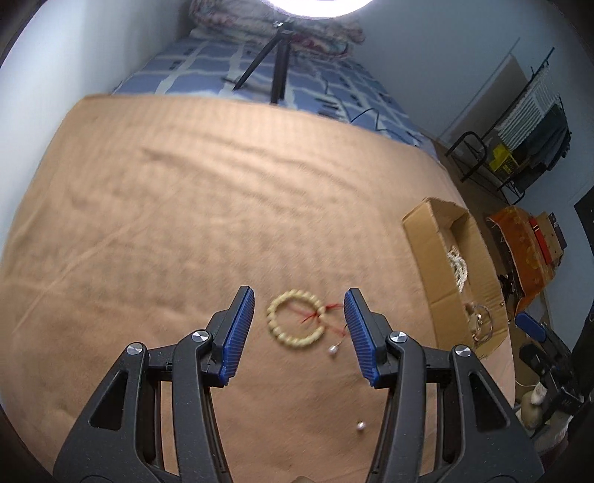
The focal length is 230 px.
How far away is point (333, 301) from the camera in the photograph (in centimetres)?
24.6

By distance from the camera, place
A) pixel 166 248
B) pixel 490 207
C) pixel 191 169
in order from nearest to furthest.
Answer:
1. pixel 166 248
2. pixel 191 169
3. pixel 490 207

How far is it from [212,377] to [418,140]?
0.833 meters

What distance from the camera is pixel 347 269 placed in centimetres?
27.4

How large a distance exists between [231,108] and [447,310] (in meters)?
0.480

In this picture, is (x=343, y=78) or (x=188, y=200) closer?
(x=188, y=200)

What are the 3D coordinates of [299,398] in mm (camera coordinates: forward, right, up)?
(179, 1, -157)

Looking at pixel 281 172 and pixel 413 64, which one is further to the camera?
pixel 413 64

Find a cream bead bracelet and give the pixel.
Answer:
[294, 318]

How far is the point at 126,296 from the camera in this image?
169mm

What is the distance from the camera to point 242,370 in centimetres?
17.8

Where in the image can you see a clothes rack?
(520, 148)

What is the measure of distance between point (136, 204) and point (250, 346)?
0.660ft

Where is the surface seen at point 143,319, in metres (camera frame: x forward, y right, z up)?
(0.167, -0.142, -0.078)

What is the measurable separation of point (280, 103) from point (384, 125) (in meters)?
0.334

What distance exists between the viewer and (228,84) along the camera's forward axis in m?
0.437

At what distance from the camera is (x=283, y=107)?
1.357 ft

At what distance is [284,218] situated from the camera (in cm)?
28.1

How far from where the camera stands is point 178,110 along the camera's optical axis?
317mm
